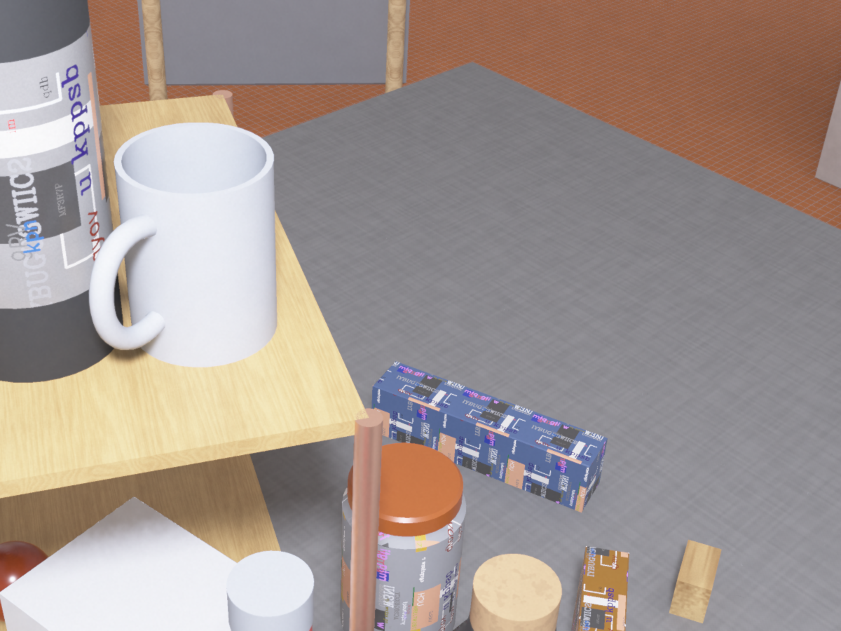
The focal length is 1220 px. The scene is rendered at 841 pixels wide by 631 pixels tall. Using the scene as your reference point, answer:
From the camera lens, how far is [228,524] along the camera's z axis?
33.39 inches

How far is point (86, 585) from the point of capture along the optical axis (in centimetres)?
72.0

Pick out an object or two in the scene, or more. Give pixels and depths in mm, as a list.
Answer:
- mug (191, 246): 517 mm
- block (695, 581): 795 mm

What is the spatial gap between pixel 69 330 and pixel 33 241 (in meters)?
0.049

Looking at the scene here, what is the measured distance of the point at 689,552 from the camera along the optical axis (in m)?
0.816

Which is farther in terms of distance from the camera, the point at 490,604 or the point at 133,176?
the point at 133,176

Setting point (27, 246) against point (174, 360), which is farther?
point (174, 360)

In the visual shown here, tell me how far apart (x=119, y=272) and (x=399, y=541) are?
0.226m

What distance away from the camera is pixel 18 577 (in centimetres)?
74.2

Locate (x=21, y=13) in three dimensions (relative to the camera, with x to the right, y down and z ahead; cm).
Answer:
(-14.6, -11.1, 44.8)

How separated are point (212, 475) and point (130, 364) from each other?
0.348 m

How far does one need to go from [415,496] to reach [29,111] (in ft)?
1.111

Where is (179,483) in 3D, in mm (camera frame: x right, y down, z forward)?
(-173, 121, 879)

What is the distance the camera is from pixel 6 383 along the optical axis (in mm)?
538

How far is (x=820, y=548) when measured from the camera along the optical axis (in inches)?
34.21

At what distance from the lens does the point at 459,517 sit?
0.726 m

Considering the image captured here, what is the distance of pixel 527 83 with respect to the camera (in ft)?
11.785

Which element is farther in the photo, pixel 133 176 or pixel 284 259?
pixel 284 259
